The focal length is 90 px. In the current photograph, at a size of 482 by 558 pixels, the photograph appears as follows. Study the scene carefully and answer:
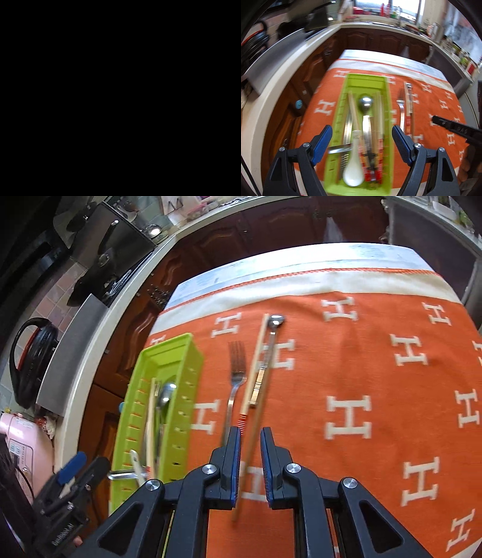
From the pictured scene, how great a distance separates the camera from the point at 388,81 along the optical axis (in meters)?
0.320

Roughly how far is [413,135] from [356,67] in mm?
317

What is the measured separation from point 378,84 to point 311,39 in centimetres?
46.4

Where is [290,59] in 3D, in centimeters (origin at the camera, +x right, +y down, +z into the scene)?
(-26.0, -15.8, 24.3)

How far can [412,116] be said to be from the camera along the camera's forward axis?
0.798ft

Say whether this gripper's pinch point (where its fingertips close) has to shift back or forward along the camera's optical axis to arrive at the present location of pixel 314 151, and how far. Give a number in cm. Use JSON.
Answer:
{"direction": "back", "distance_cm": 6.4}

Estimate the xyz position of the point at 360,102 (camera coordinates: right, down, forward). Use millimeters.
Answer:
(-2, 1, 246)

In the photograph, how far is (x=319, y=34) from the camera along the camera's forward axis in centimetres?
44.1

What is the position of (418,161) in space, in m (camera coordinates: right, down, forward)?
(0.045, 0.046, 0.050)

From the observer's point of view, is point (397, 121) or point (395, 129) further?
point (397, 121)

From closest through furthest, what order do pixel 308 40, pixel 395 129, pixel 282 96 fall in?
pixel 395 129 → pixel 282 96 → pixel 308 40

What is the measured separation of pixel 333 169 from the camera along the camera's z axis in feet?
0.487

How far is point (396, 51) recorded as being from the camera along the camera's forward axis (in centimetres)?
90.8

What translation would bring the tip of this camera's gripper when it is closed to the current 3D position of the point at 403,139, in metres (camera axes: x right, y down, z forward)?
(0.044, 0.003, -0.048)

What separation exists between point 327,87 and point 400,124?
0.254 meters

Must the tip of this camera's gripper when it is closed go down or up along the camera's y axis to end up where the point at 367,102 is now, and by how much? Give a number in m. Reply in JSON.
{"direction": "up", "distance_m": 0.034}

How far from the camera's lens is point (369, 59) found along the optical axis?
0.413 m

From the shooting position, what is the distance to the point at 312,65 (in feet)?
1.376

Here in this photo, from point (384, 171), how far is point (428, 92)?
13.01 inches

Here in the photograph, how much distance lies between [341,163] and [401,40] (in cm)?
113.8

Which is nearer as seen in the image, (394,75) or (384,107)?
(384,107)

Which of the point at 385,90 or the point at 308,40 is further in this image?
the point at 308,40

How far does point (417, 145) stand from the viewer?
6.9 cm

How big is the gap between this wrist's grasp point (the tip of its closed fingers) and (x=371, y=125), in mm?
86

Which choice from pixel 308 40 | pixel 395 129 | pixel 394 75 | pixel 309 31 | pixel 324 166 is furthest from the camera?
pixel 309 31

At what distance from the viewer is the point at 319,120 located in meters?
0.225

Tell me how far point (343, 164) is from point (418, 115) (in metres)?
0.246
